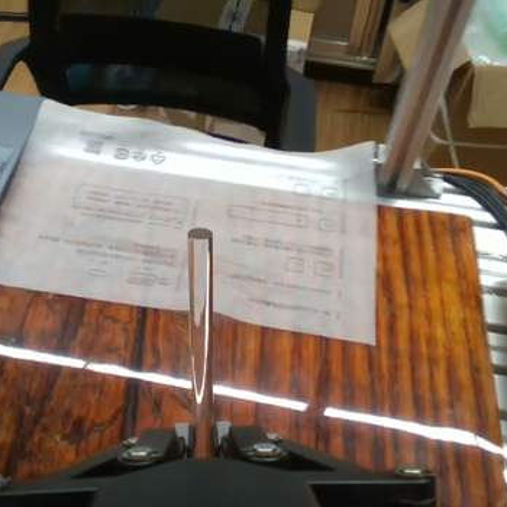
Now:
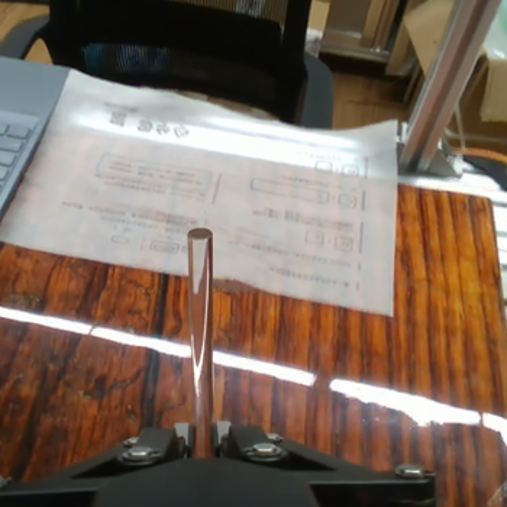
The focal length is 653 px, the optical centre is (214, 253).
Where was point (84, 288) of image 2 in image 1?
[61, 326]
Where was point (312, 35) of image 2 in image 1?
[296, 46]
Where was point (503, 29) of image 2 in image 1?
[487, 34]
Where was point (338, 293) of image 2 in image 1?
[319, 322]
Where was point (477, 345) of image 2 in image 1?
[460, 373]
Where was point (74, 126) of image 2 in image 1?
[49, 156]
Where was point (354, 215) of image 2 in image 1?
[333, 239]
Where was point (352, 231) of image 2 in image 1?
[332, 256]
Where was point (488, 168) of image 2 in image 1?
[468, 187]
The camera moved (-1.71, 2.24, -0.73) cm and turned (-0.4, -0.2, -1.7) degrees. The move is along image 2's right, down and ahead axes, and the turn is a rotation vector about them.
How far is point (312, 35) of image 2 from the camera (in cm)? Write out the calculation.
Same point in image 1: (296, 46)
Lens distortion: small
With the camera's turn undone = (296, 46) rotated by (0.4, 0.2, 1.7) degrees = (305, 43)
Parallax in y = 43 - 35 = 8 px, too small to triangulate
Depth: about 159.5 cm
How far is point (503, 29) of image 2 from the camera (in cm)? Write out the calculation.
Same point in image 1: (487, 34)
Lens distortion: small
With the camera's turn undone = (487, 34) rotated by (0.4, 0.2, 1.7) degrees = (497, 37)
Parallax in y = 37 - 29 = 8 px, too small to triangulate
Depth: about 152.2 cm
